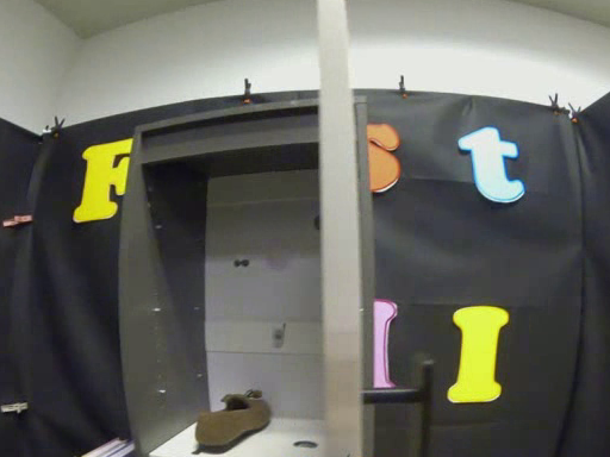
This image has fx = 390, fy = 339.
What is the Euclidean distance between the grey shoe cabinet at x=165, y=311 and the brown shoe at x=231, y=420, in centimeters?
roughly 24.4 centimeters
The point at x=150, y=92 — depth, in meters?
Roughly 1.181 meters from the viewpoint.
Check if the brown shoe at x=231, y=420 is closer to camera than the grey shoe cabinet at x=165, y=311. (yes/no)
Yes.
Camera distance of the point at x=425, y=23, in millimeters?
Roughly 1176 millimeters.
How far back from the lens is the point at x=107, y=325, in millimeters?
Approximately 972 millimeters.
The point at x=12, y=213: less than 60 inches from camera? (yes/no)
Yes.
